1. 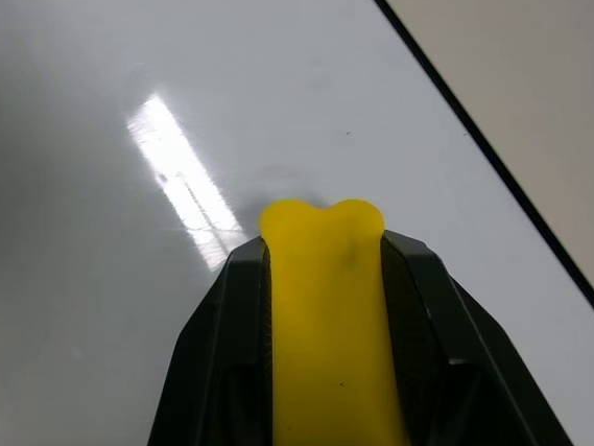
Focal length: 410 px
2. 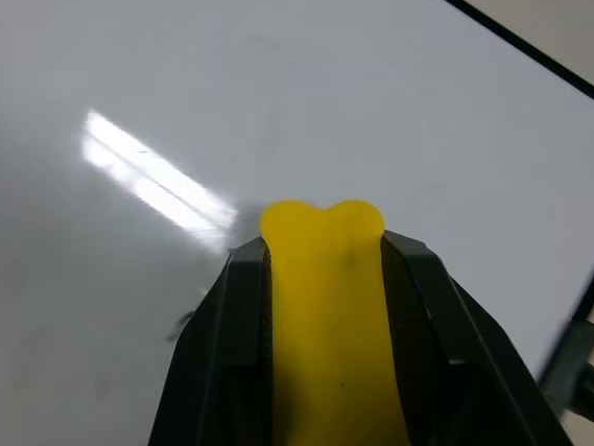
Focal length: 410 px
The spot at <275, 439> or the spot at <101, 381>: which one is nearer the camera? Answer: spot at <275, 439>
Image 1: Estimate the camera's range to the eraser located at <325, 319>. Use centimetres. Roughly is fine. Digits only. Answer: 9
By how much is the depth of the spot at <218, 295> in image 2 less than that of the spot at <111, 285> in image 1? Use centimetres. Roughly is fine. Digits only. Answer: 4
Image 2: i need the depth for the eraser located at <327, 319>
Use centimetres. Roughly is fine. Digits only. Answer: 9
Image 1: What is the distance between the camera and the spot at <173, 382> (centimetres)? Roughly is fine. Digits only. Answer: 6
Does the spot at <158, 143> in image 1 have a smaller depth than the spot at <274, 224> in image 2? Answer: no
